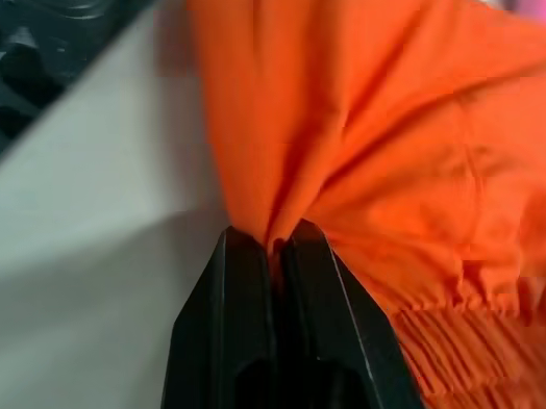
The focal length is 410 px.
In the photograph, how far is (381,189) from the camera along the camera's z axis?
10.6 cm

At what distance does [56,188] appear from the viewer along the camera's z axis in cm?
9.2

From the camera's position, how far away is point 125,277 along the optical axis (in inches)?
3.77

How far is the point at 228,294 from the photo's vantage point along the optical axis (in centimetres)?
6.8

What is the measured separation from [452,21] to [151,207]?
10.9cm

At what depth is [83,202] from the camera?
94mm

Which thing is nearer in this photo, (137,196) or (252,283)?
(252,283)

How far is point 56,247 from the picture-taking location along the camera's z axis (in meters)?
0.09

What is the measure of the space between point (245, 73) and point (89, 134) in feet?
0.13

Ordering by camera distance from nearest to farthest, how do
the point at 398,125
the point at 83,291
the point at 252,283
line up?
the point at 252,283
the point at 83,291
the point at 398,125

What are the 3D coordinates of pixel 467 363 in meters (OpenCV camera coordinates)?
(0.045, 0.037, 0.099)

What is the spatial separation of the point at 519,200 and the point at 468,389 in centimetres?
6.1

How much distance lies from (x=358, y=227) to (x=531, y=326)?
5.7cm

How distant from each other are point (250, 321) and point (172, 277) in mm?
41

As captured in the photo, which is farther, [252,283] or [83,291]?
[83,291]

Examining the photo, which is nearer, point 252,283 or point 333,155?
point 252,283

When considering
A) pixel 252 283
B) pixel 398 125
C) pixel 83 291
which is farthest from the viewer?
pixel 398 125

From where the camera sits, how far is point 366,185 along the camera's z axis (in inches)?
4.14

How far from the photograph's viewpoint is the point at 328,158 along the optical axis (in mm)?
97

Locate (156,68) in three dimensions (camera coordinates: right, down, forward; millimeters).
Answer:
(-31, -36, 106)

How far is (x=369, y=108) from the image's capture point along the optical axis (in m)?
0.11

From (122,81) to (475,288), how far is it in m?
0.11

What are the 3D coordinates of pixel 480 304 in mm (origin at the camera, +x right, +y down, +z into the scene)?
(54, 26, 111)
